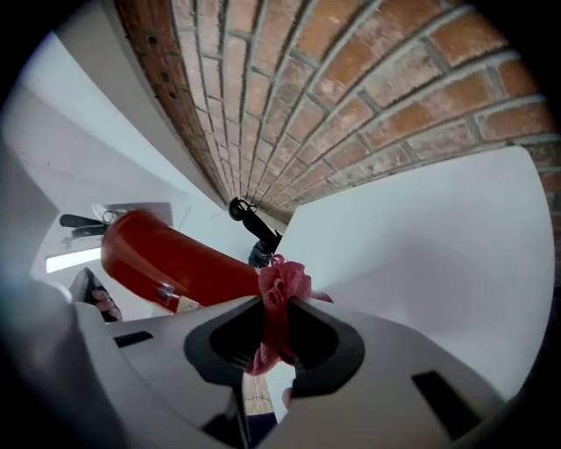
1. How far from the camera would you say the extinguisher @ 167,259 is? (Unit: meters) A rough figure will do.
0.14 m
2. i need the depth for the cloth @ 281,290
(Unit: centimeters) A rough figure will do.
10 cm
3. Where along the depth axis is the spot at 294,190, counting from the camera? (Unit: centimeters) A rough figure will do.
58 cm
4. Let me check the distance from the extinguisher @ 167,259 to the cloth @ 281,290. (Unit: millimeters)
149 mm
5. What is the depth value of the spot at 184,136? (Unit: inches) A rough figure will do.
19 in
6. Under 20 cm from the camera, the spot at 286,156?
No
